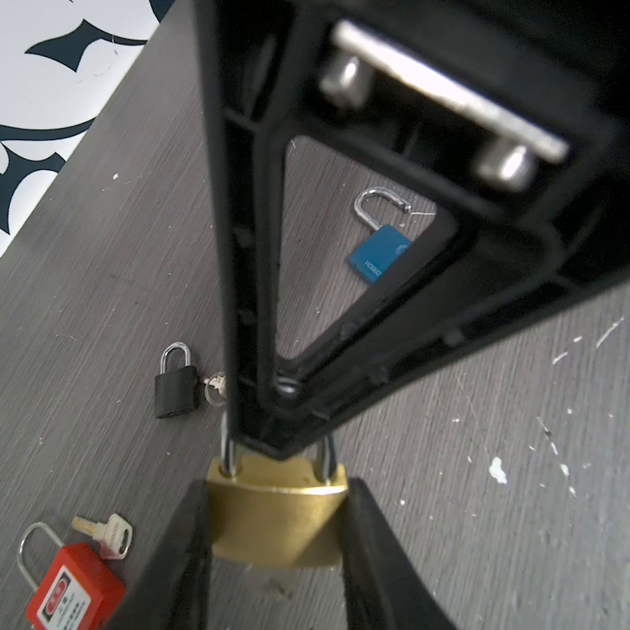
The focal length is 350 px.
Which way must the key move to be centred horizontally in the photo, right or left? right
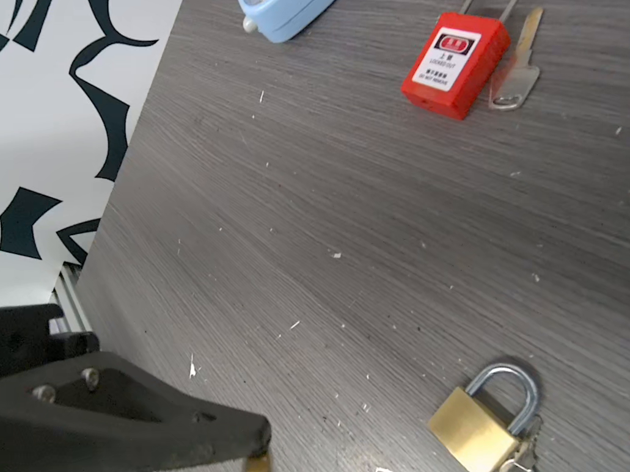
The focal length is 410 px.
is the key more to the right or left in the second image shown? right
